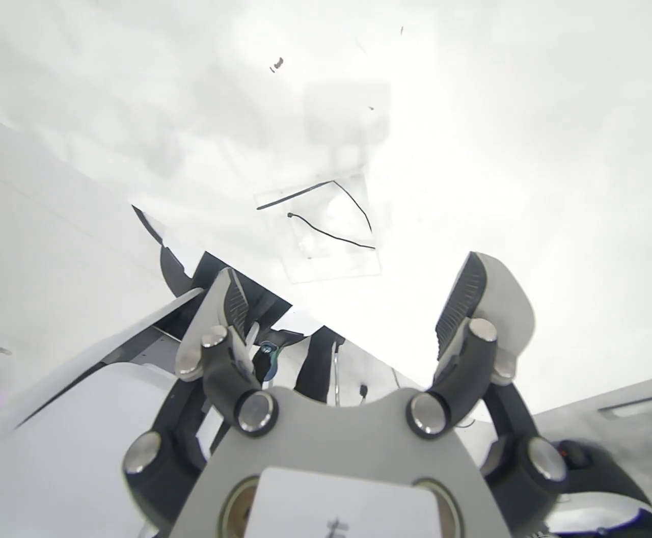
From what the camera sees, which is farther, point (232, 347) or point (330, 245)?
point (330, 245)

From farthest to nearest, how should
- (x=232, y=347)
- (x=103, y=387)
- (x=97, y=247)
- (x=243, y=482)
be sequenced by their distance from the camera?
1. (x=97, y=247)
2. (x=103, y=387)
3. (x=232, y=347)
4. (x=243, y=482)

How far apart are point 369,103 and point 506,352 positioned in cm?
18.3

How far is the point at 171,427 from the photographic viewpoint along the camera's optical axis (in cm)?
6.6

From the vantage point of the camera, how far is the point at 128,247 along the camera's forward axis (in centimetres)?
119.1

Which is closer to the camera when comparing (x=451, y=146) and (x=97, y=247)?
(x=451, y=146)

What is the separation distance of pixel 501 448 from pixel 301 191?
20.1 centimetres

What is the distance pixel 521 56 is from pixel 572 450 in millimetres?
2327

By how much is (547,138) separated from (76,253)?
1.986m

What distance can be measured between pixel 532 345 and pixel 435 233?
200 mm

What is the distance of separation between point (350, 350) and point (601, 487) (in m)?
1.637

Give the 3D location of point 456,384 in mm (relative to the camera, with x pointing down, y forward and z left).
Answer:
(38, 65, -32)

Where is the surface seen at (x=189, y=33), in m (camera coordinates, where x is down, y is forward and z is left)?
(-0.164, 0.170, 0.117)

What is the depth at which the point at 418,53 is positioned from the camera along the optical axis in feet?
0.516

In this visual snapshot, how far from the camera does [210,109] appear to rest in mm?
195

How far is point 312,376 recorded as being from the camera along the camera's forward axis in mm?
933

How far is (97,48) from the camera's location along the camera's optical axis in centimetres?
18.2

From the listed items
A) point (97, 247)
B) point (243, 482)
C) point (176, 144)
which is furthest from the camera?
point (97, 247)

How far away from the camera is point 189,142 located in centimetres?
21.2

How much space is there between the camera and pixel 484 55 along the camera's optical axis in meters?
0.152

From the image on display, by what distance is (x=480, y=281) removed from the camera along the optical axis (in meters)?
0.088

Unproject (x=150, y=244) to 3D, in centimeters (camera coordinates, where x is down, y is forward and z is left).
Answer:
(-3.5, 115.9, 99.8)

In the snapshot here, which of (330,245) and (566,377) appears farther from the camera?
(566,377)
